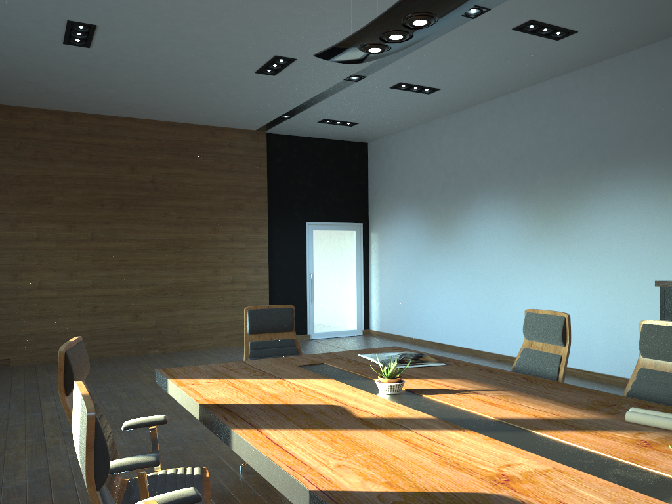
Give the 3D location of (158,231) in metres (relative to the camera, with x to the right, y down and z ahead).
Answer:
(-2.83, -0.76, 9.28)

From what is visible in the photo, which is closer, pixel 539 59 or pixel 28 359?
pixel 539 59

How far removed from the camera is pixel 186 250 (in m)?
9.50

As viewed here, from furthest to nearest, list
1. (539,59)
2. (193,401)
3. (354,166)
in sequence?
(354,166), (539,59), (193,401)

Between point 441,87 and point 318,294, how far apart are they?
456 centimetres

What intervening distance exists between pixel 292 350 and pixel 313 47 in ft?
11.4

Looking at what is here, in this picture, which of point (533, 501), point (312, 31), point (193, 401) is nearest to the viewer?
point (533, 501)

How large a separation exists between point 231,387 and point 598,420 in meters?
1.75

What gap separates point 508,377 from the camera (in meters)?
3.21

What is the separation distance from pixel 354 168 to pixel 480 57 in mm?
4748

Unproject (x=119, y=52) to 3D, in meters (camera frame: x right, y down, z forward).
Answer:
(-2.32, -2.43, 6.25)

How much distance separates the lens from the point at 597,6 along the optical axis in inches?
206

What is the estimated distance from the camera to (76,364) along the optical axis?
245 cm

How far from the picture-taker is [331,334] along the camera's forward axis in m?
10.9

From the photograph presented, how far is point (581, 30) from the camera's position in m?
5.79

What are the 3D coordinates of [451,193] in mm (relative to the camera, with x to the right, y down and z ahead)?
(1810, -1338, 9084)

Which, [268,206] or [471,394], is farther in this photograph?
[268,206]

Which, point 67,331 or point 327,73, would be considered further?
point 67,331

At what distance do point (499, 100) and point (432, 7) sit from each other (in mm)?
6086

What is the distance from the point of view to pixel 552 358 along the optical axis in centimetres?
358

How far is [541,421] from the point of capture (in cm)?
234

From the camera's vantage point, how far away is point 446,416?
245 centimetres

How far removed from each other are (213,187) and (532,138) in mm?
5070
